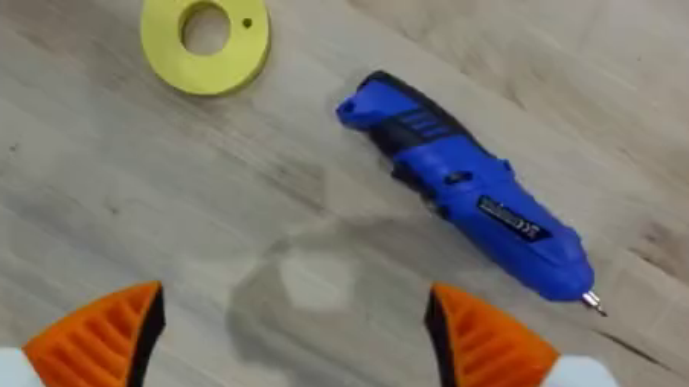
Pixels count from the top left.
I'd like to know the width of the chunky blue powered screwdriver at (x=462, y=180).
Around 5.2 centimetres.
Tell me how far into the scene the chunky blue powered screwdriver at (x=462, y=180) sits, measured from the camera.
Around 36.1 centimetres.
